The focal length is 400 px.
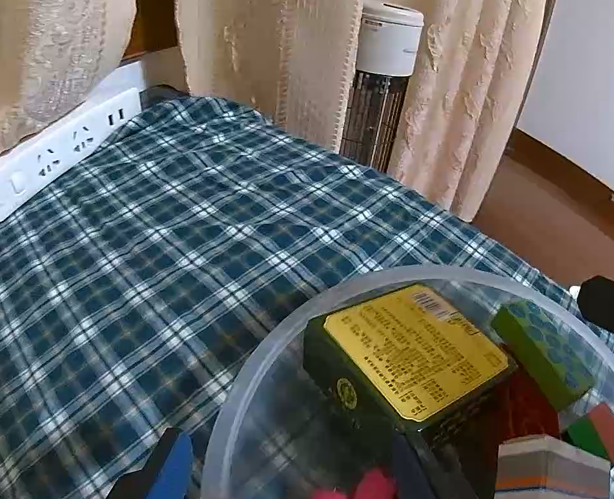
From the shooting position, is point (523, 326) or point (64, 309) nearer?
point (523, 326)

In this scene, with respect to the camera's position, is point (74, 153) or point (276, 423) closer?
point (276, 423)

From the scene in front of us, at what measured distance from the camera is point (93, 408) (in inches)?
6.13

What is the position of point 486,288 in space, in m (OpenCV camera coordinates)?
(0.095, 0.017, 0.196)

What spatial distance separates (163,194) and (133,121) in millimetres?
127

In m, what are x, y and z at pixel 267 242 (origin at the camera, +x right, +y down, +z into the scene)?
(-0.024, -0.005, 0.246)

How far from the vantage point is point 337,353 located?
15.2 cm

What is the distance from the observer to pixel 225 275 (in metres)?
0.223

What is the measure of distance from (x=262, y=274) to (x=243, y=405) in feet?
0.328

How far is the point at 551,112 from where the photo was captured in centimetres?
197.6

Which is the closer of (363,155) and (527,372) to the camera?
(527,372)

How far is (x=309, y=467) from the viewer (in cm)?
15.0

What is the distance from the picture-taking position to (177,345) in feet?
0.612

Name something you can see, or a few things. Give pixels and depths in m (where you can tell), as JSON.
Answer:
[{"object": "green dotted block", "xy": [542, 351], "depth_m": 0.154}, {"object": "green-and-pink block", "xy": [602, 434], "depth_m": 0.134}, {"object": "yellow-labelled box", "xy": [412, 359], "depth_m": 0.152}, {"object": "white carton", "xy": [552, 492], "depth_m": 0.094}, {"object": "white power strip", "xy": [57, 153], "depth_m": 0.294}, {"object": "clear plastic bowl", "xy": [225, 437]}]

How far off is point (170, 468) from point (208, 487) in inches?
1.31

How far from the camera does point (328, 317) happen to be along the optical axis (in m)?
0.166

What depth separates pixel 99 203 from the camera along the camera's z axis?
0.273m

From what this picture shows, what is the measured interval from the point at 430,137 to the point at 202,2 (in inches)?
31.98
